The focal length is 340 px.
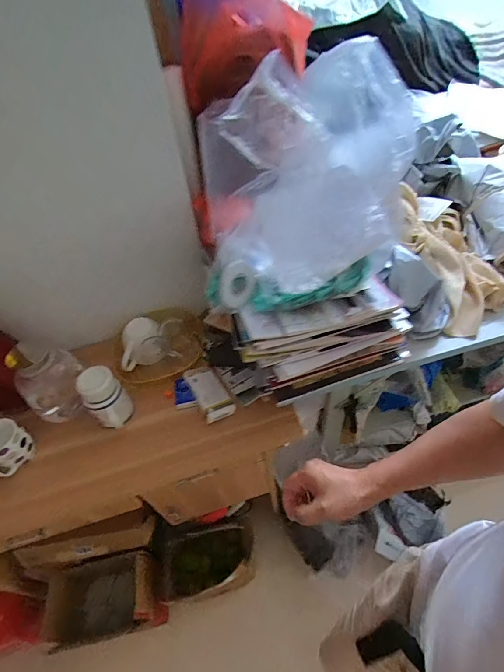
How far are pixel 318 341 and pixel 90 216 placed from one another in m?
0.68

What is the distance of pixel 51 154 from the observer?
774 millimetres

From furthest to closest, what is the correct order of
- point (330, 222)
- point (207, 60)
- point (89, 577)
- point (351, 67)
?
point (89, 577)
point (207, 60)
point (330, 222)
point (351, 67)

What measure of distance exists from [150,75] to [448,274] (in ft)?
2.54

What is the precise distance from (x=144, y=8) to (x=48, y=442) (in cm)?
84.6

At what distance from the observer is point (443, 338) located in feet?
2.60

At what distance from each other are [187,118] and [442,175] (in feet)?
2.46

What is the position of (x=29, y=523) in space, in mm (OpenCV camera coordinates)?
(-470, 395, 717)

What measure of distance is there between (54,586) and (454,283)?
151.4 cm

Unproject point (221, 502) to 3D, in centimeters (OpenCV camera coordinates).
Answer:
(-8.9, 47.8, 97.5)

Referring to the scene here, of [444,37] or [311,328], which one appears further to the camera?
[444,37]

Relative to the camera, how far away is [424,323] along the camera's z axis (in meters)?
0.78

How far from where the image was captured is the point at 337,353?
0.64 metres

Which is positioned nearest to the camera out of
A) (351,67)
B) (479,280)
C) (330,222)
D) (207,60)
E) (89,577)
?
(351,67)

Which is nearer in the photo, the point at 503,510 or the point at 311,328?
the point at 311,328

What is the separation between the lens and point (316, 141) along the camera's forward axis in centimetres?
51.1

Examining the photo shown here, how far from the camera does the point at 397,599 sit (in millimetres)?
487

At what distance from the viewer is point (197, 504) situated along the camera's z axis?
0.93m

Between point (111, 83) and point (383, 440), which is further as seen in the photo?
point (383, 440)

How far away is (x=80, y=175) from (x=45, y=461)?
668mm

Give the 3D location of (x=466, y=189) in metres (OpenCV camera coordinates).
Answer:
(0.622, -0.426, 0.984)

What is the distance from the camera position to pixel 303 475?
0.46 meters

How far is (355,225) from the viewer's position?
598mm
